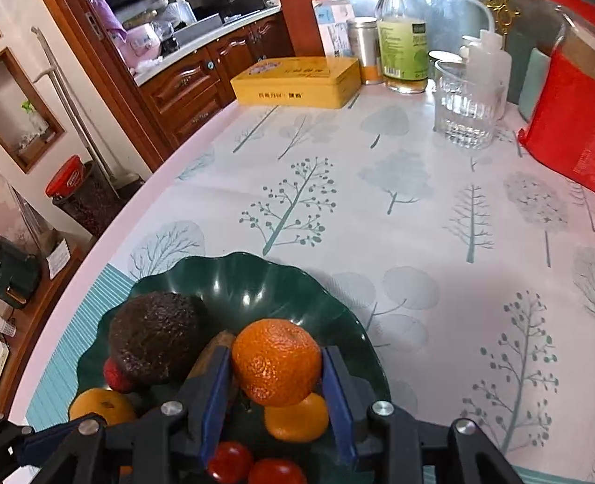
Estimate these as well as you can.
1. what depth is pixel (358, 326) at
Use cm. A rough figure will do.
approx. 16 cm
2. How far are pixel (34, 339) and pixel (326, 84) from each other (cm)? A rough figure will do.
approx. 136 cm
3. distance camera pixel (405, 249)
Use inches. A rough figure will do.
approx. 8 in
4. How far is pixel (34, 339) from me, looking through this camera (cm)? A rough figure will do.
approx. 77 cm
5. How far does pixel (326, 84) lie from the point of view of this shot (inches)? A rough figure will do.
approx. 13 in
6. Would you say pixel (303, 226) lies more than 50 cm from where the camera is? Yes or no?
no
